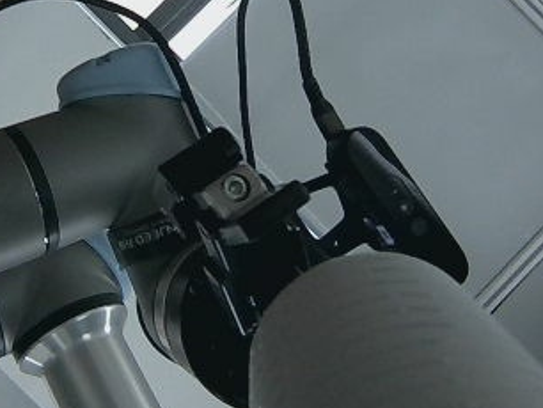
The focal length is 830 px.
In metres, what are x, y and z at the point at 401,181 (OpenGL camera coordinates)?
(0.062, 0.011, -0.400)

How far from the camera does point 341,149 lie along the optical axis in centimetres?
41.4

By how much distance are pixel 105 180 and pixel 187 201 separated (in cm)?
10.3

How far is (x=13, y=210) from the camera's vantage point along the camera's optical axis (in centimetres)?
46.9

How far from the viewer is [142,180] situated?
1.700 feet

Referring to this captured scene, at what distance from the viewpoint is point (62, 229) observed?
496mm

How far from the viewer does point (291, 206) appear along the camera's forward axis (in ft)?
1.357

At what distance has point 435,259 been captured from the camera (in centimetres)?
39.2

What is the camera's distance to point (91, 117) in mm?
516

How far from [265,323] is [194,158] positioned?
0.805ft

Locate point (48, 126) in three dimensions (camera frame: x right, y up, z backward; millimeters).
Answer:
(-138, 48, -502)

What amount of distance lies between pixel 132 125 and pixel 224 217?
14.1cm

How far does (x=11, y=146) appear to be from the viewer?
48.0 centimetres

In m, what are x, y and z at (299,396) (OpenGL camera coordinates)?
(0.005, -0.036, -0.159)

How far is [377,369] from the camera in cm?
15.6
